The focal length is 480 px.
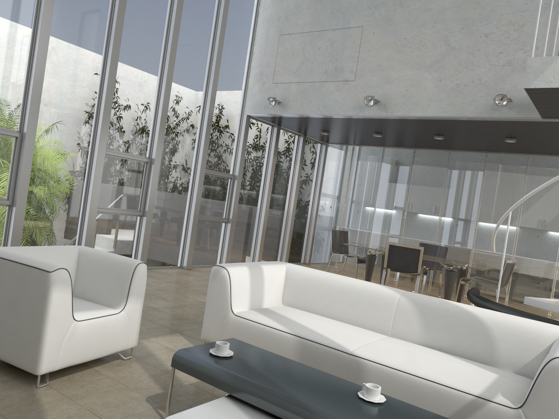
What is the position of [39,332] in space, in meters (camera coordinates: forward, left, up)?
(2.75, 1.37, -0.70)

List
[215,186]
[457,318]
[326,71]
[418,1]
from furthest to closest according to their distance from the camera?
[215,186]
[326,71]
[418,1]
[457,318]

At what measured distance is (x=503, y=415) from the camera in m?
2.56

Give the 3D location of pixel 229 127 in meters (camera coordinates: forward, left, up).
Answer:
(8.21, 0.86, 1.38)

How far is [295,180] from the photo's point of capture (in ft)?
32.4

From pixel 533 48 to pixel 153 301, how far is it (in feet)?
15.2

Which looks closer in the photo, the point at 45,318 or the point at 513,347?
the point at 45,318

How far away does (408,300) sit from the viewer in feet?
12.0

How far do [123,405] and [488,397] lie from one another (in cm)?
202

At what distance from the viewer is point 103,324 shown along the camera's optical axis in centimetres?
312

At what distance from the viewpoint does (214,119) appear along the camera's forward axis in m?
7.90

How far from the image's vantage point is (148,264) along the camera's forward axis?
7.17 meters

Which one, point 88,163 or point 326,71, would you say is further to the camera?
point 326,71

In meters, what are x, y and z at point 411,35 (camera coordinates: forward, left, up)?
(6.73, -1.84, 2.42)

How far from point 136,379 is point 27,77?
13.1 ft

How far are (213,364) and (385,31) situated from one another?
19.4ft

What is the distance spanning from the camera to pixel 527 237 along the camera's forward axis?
26.9 ft

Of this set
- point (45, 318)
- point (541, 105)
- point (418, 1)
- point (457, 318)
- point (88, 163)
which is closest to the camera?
point (45, 318)

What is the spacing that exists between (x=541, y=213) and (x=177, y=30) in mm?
6503

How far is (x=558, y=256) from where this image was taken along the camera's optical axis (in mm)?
7880

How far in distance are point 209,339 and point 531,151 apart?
21.5ft

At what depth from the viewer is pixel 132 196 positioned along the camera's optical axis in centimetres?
679

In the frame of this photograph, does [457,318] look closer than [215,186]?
Yes
